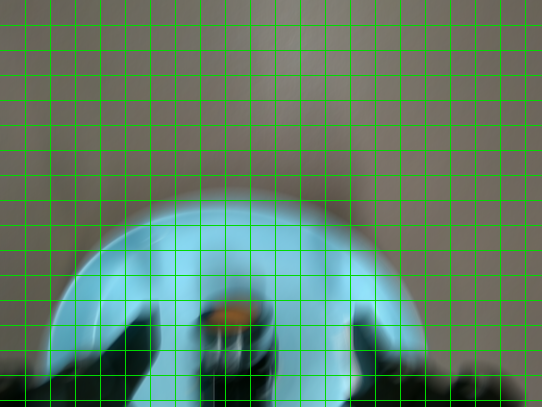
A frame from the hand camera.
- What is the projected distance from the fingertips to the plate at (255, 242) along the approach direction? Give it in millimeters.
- 7 mm.
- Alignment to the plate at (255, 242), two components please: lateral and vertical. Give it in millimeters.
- Right by 1 mm, then up by 44 mm.
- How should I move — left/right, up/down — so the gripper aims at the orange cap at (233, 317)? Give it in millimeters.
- Left by 8 mm, then up by 12 mm.
